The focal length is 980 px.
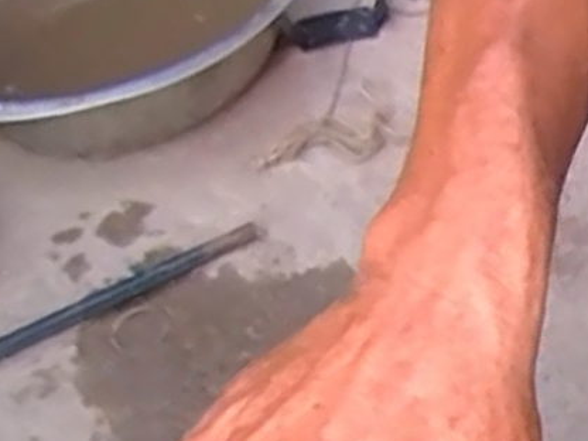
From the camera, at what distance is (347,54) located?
3.160 feet

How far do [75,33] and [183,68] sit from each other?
287mm

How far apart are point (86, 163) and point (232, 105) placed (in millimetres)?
136

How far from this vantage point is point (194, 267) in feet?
2.57

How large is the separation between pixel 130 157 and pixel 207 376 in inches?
11.51

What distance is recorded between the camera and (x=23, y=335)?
76.8 centimetres

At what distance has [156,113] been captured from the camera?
88.3 cm

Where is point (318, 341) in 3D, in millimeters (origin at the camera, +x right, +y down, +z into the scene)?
(8, 36, 292)

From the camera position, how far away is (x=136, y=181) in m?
0.90

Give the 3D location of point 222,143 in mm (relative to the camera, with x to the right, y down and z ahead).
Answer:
(-59, -66, 908)

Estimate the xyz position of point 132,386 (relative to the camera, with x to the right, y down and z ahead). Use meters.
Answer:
(-0.109, 0.117, 0.712)

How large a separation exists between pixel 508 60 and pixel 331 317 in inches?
3.67

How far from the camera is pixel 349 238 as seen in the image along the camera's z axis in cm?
77.8

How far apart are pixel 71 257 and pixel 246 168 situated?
6.27 inches

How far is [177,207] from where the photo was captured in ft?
2.83

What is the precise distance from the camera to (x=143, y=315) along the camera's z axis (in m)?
0.76

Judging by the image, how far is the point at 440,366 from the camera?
0.27m

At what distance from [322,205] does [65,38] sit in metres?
0.39
